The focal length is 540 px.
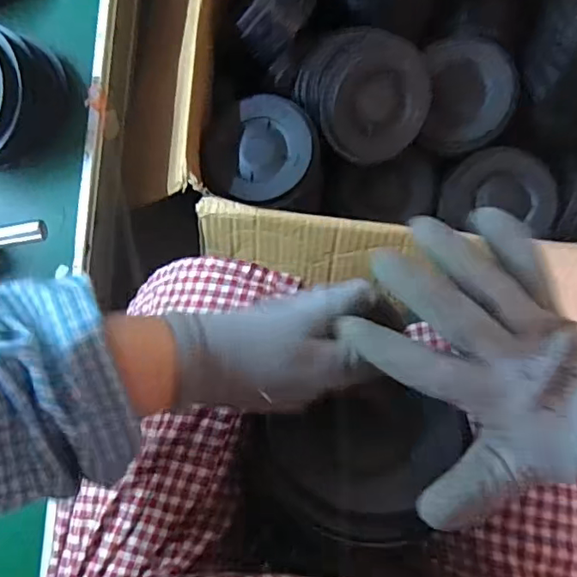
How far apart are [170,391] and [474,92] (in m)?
0.514

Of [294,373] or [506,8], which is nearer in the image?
[294,373]

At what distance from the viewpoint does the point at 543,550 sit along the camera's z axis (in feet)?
1.161

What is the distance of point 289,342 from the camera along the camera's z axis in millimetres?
280

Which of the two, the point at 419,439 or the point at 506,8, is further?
the point at 506,8

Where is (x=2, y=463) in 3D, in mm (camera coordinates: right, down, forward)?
(-119, 73, 212)

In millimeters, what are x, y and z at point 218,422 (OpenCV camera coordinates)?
(-49, 90, 361)

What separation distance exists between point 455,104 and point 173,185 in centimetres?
32.3

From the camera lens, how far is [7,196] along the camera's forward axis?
495 mm

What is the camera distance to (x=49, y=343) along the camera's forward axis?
220 millimetres

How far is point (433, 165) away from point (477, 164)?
0.155 feet

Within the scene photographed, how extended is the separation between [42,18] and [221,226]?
0.261 metres

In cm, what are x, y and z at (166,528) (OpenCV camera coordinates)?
(-8.3, 15.9, 35.2)

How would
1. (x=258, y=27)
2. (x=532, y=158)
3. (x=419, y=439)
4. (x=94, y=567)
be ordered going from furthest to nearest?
(x=532, y=158)
(x=258, y=27)
(x=94, y=567)
(x=419, y=439)

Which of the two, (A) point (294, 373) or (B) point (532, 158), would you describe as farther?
(B) point (532, 158)

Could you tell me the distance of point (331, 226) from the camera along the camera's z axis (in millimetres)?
512

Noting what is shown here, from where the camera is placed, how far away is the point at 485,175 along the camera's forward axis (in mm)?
637

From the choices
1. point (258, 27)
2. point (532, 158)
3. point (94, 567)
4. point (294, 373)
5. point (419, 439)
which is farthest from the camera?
point (532, 158)

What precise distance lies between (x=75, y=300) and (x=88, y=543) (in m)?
0.226

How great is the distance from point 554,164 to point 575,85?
0.266 feet

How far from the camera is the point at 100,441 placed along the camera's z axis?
23.6 cm

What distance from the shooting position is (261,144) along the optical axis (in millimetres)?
562

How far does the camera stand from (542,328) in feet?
0.952
